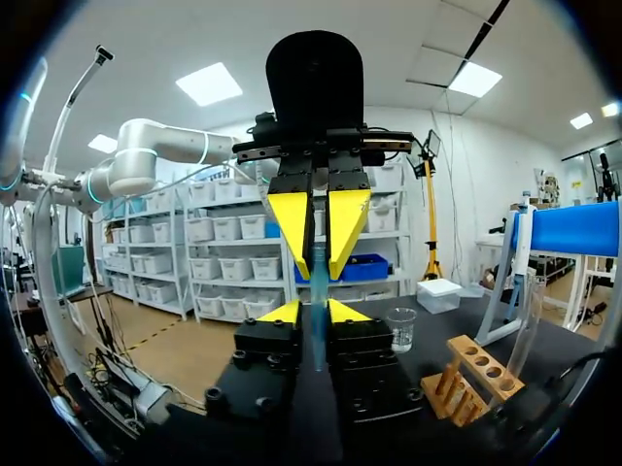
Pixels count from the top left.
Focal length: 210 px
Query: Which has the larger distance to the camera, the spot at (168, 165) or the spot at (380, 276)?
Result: Probably the spot at (168, 165).
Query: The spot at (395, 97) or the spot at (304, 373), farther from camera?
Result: Looks like the spot at (395, 97).
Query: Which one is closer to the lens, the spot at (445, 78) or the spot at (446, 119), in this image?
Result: The spot at (445, 78) is closer to the camera.
